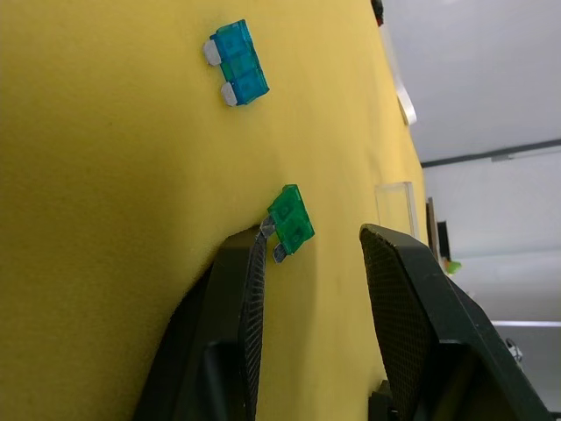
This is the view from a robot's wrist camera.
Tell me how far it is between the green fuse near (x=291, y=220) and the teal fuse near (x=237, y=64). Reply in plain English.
The real-world distance between the green fuse near (x=291, y=220) and the teal fuse near (x=237, y=64) is approximately 0.045 m.
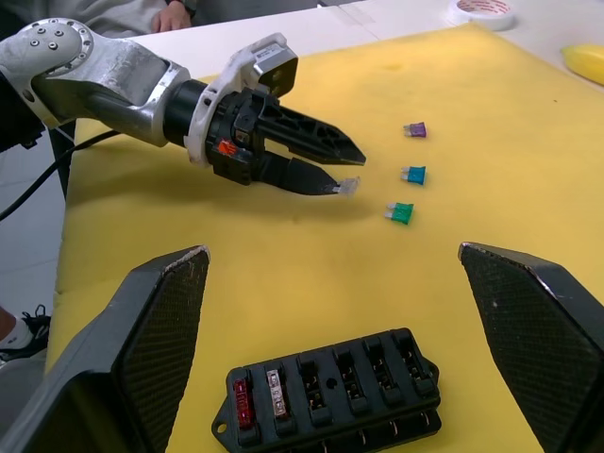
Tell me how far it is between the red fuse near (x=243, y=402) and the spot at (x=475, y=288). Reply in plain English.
The real-world distance between the red fuse near (x=243, y=402) and the spot at (x=475, y=288) is approximately 0.108 m.
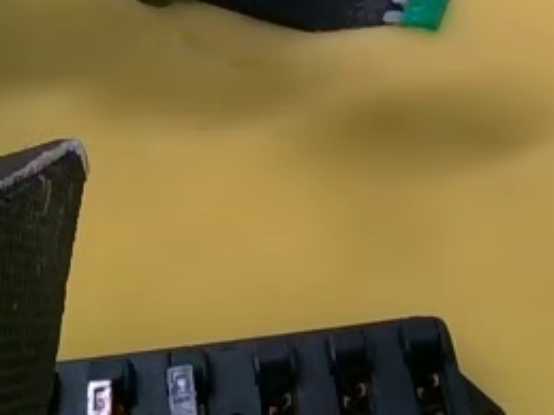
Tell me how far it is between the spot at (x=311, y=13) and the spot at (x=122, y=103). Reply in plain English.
The real-world distance between the spot at (x=311, y=13) and the spot at (x=122, y=103) is approximately 0.064 m.
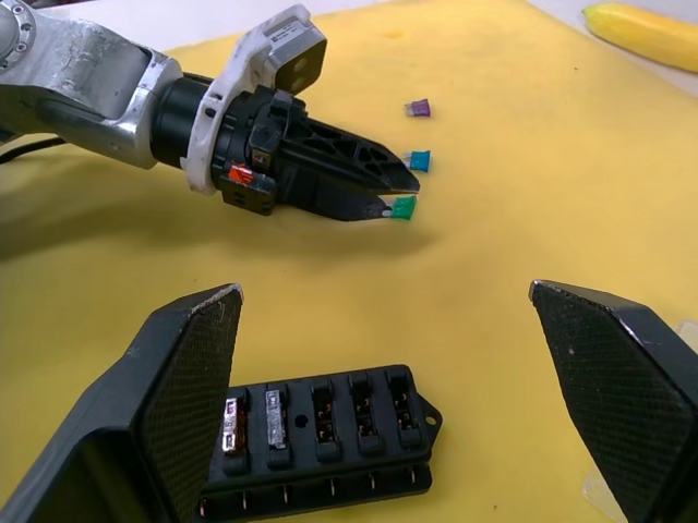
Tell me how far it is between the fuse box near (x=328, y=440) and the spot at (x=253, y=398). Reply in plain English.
The real-world distance between the fuse box near (x=328, y=440) and the spot at (x=253, y=398) is approximately 0.034 m.
